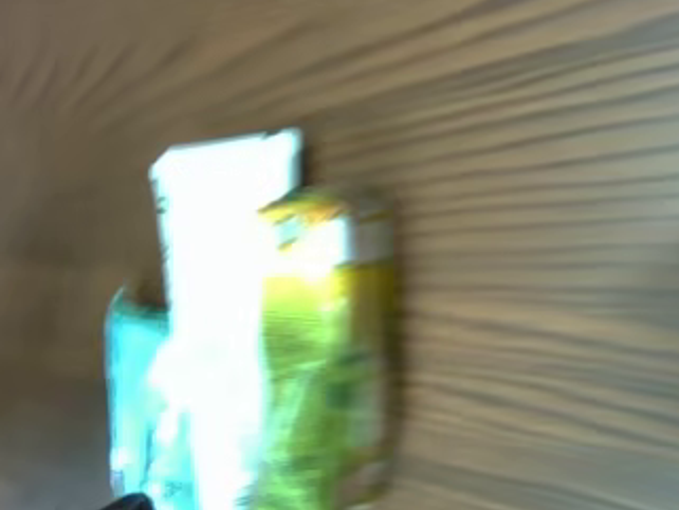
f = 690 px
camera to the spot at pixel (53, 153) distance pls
44.7 centimetres.

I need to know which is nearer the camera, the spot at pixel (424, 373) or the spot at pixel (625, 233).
The spot at pixel (625, 233).

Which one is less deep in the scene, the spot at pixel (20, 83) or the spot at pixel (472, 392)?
The spot at pixel (472, 392).

